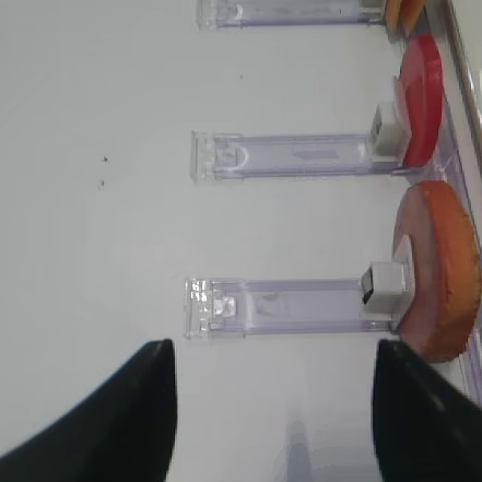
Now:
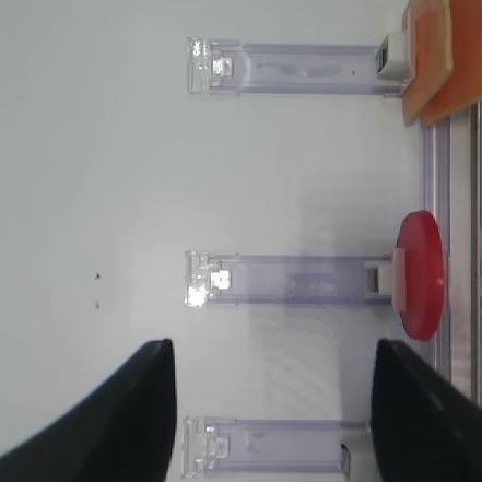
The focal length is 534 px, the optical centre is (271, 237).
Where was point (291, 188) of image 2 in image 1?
[291, 85]
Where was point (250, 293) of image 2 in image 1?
[256, 168]
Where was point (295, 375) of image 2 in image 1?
[306, 238]
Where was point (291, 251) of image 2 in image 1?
[294, 133]
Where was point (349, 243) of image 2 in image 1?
[350, 124]
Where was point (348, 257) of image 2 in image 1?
[350, 135]
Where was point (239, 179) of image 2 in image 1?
[243, 81]
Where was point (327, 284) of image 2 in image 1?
[332, 158]
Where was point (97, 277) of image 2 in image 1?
[105, 159]
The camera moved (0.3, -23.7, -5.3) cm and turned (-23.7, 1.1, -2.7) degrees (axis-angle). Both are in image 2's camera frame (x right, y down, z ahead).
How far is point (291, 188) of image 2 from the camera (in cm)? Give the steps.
Same point in image 1: (291, 85)
Lens distortion: small
Corrected for the turn = (291, 85) rotated by (23.7, -1.1, 2.7) degrees = (299, -203)
Parallax in y = -203 - 188 = -391 px
Pixels from centre = -203 - 237 = -440 px
Depth = (focal length * move down - pixels from centre * move ahead) / parallax = (534 * (-23.7) - (-440) * (-5.3)) / (-391) = (-12655.8 - 2332) / (-391) = -14987.8 / (-391) = 38.3 cm
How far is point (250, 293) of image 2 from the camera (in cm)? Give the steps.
Same point in image 1: (256, 168)
Lens distortion: small
Corrected for the turn = (256, 168) rotated by (23.7, -1.1, 2.7) degrees = (252, -86)
Parallax in y = -86 - 293 = -379 px
Pixels from centre = -86 - 237 = -323 px
Depth = (focal length * move down - pixels from centre * move ahead) / parallax = (534 * (-23.7) - (-323) * (-5.3)) / (-379) = (-12655.8 - 1711.9) / (-379) = -14367.7 / (-379) = 37.9 cm
